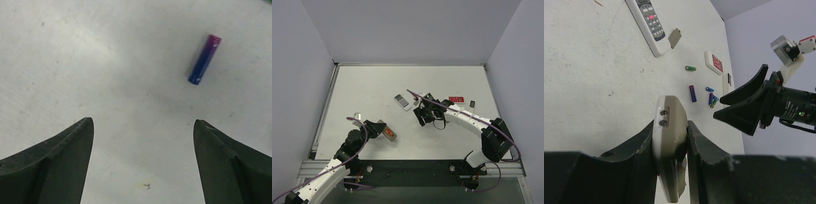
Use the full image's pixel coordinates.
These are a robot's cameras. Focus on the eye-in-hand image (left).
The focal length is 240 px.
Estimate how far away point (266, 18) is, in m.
0.190
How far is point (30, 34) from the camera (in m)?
0.202
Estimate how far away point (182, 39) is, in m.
0.199
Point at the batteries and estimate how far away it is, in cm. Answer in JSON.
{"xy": [204, 59], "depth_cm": 19.6}
